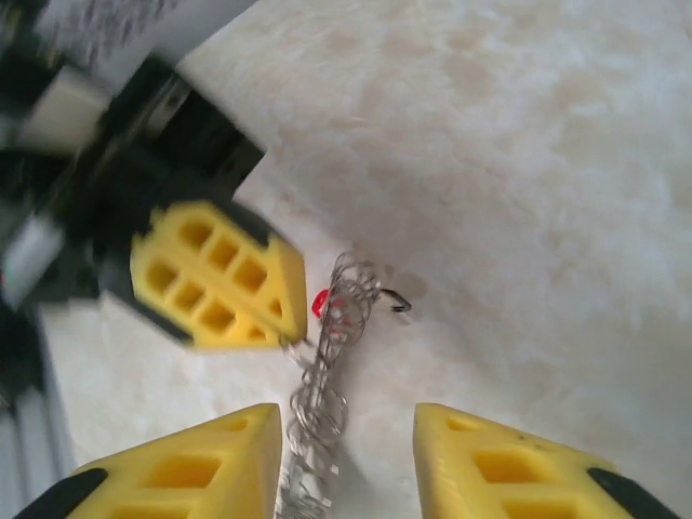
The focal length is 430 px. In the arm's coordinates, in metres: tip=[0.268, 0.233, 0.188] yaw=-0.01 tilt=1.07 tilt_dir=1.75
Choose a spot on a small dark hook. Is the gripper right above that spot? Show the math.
Small dark hook: pixel (398, 304)
Where the gripper would land: (454, 494)
Error right in the image ≈ -0.021 m
Error up in the image ≈ 0.121 m
Image right, in the arm's axes = (cos(yaw), sin(yaw)) = (cos(-0.01), sin(-0.01)) = (1.000, -0.010)
Image up, in the arm's axes = (-sin(yaw), cos(yaw)) = (0.010, 1.000)
Move = error right × image right + error up × image up = -0.021 × (1.000, -0.010) + 0.121 × (0.010, 1.000) = (-0.020, 0.121) m
Target = tip + move = (0.268, 0.233) + (-0.020, 0.121) = (0.248, 0.354) m
Length of the move = √((-0.020)² + 0.121²) = 0.123 m
Lined up (within 0.02 m)? 0.123 ≥ 0.02, so no
